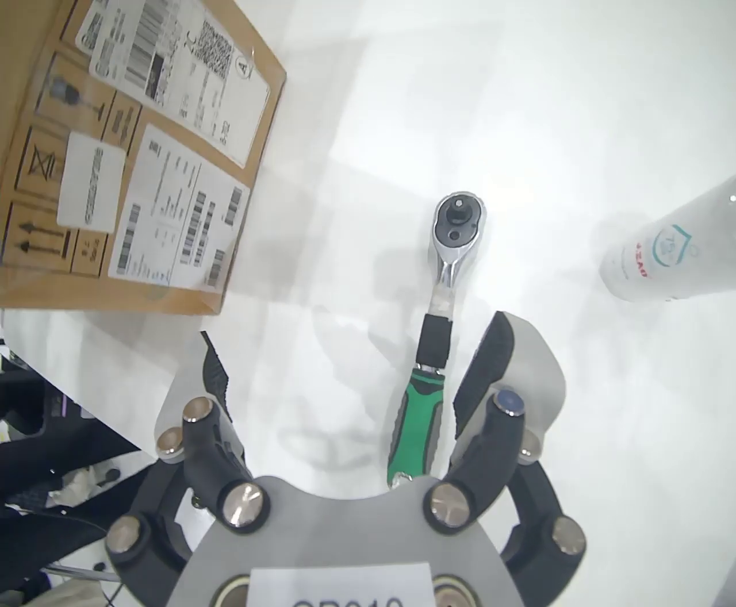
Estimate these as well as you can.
Seen from the camera, pixel (77,315) lies at a depth of 34.9 cm.
The white bottle seen at (667,252) lies at roughly 10.8 cm from the camera.
Comparing pixel (191,277) with the green-handled ratchet wrench seen at (437,345), the object at greater depth is pixel (191,277).
In camera coordinates, pixel (244,208) has a depth of 25.5 cm.
Measured from the camera, pixel (569,357) is 16.8 cm away.
The depth of pixel (462,180) is 19.3 cm.
Of pixel (525,395) and pixel (279,68), the more remote from the camera is pixel (279,68).
